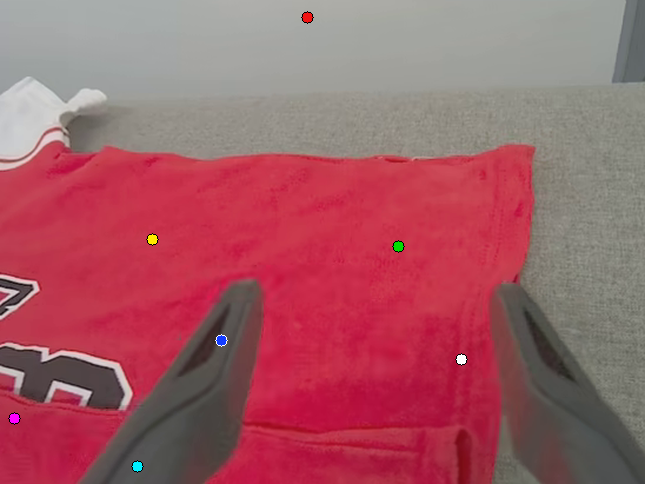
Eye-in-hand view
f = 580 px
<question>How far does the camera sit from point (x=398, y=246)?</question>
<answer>10.3 in</answer>
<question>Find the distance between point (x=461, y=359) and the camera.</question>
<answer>8.7 in</answer>
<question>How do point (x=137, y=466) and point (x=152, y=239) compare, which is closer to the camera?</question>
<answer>Point (x=137, y=466)</answer>
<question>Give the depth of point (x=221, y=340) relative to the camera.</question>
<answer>3.7 in</answer>
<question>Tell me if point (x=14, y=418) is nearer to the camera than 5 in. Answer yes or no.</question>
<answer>No</answer>
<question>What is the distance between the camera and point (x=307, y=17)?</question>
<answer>21.6 in</answer>
